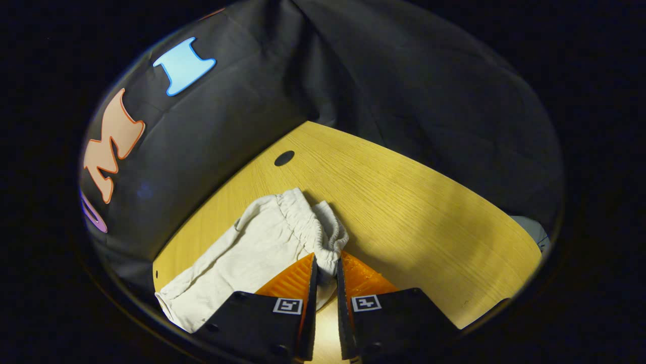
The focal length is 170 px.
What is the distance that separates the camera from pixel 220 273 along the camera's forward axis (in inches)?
7.33

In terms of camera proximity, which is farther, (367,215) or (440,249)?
(367,215)

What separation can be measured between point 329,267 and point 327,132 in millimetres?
351

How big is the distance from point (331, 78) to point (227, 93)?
1.085ft

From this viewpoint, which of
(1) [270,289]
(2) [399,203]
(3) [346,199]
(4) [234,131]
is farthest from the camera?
(4) [234,131]

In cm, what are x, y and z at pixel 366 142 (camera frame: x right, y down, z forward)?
(8.0, -9.4, 28.9)

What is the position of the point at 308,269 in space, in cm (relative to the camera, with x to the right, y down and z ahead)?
(-1.2, 7.0, 10.5)

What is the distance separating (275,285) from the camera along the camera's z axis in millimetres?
82

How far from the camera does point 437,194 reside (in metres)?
0.158

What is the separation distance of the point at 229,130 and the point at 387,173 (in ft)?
1.450

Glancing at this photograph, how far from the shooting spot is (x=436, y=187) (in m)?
0.164

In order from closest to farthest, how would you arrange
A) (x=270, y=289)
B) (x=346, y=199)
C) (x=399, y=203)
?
(x=270, y=289), (x=399, y=203), (x=346, y=199)

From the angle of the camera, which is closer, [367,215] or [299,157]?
[367,215]

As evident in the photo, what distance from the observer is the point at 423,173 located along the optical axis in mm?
190

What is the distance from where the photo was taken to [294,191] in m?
0.228

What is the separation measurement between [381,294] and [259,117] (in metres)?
0.521

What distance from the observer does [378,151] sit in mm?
257

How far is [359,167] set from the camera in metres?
0.250

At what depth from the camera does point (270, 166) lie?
14.92 inches

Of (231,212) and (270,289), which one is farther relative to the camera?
(231,212)

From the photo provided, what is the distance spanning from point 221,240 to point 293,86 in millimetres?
512

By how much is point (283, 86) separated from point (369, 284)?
548 millimetres

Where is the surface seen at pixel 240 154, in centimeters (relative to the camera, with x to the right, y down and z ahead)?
(-26.4, -11.3, 46.0)
